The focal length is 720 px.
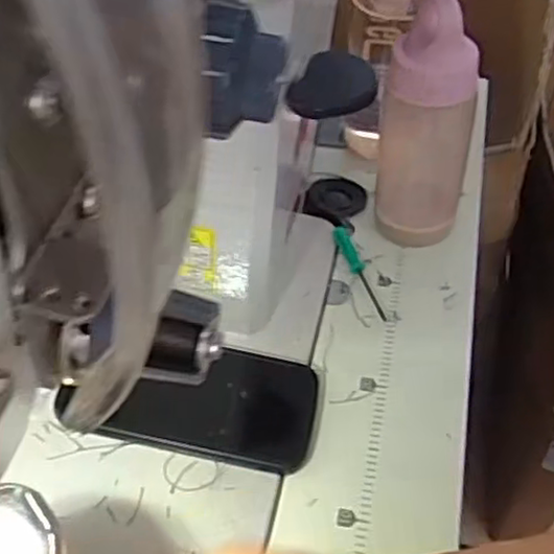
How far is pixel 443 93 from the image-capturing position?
48.1 centimetres

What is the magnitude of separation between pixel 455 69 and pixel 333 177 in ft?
0.65

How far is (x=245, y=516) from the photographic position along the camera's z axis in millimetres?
441

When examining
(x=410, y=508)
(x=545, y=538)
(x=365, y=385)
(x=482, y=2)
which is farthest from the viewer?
(x=482, y=2)

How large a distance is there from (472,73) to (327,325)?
0.21 meters

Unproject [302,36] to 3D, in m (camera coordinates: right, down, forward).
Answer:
(0.021, -0.196, 0.584)

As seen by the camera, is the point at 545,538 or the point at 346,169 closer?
the point at 545,538

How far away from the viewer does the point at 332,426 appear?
0.48m

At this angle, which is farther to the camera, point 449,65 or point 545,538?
point 449,65

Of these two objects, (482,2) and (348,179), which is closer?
(348,179)

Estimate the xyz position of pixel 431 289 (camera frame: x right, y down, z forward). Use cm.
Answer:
(12.1, 0.9, 56.0)

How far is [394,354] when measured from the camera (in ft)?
1.70

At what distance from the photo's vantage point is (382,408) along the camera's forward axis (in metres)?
0.49

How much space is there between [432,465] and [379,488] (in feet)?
0.12

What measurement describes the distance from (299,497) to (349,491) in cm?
3.2

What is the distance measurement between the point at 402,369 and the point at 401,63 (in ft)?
0.70

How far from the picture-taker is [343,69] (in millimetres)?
393

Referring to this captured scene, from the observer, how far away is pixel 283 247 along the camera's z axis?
591 millimetres

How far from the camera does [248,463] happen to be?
46.1cm

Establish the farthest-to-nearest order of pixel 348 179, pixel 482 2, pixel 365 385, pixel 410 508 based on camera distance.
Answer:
pixel 482 2, pixel 348 179, pixel 365 385, pixel 410 508

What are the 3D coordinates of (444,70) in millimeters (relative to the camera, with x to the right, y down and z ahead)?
(112, -138, 478)

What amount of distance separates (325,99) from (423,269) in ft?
0.78

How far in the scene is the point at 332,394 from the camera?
0.50 meters
